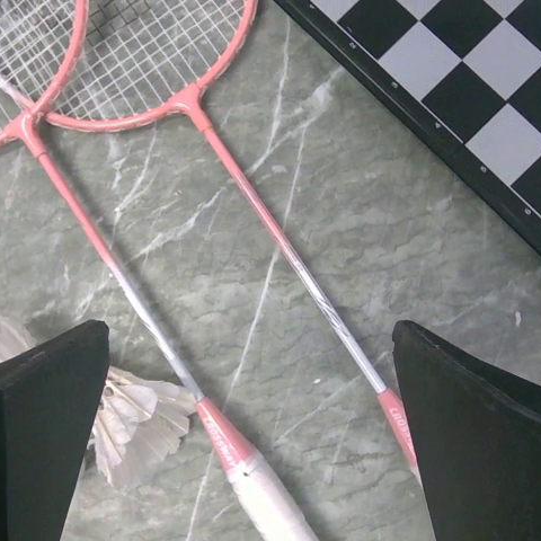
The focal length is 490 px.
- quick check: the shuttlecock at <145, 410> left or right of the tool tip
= left
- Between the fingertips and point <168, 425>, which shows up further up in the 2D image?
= the fingertips
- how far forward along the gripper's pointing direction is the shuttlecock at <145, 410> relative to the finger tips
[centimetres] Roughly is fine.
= 3
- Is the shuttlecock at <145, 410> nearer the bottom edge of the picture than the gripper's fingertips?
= yes
